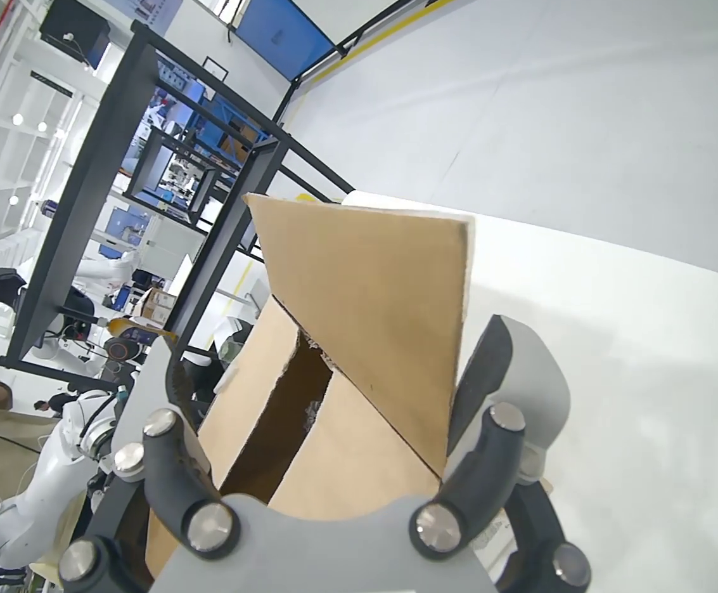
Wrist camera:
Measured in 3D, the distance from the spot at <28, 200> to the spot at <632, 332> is 617 cm.
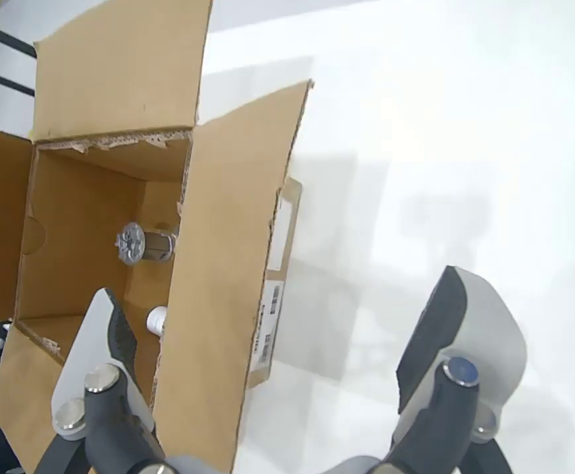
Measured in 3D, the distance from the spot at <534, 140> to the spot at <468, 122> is 5 cm.
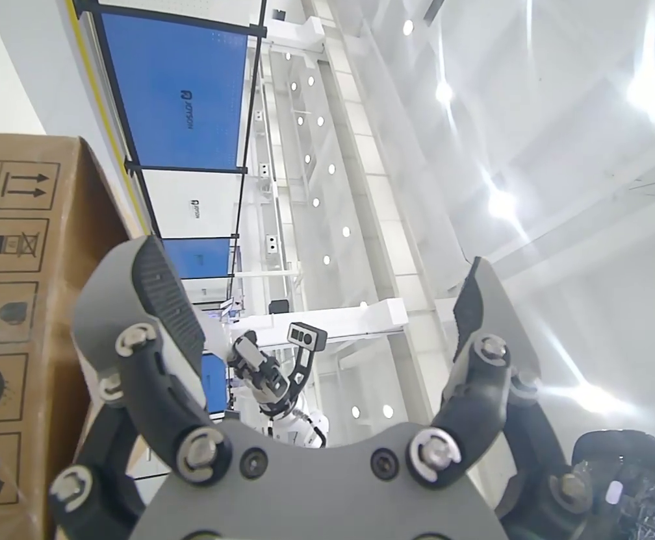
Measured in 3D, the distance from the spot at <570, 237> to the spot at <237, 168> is 403 cm.
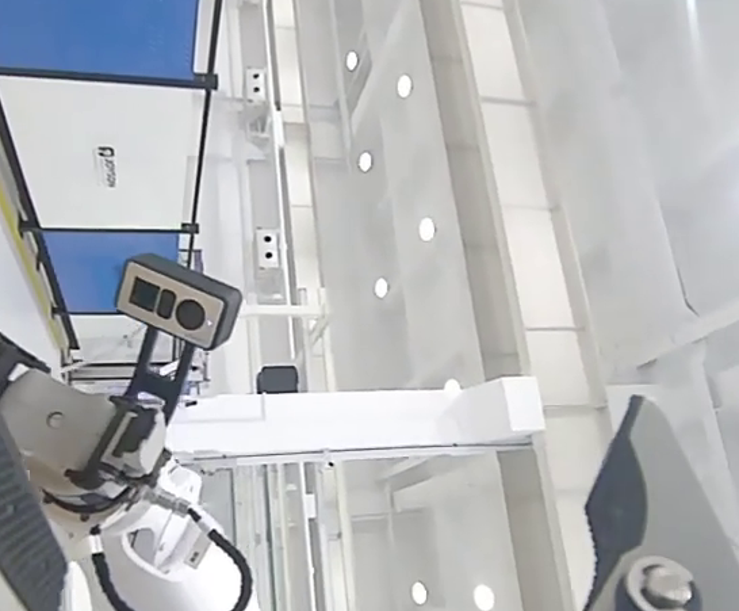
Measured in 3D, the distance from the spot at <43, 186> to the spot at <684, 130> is 433 cm.
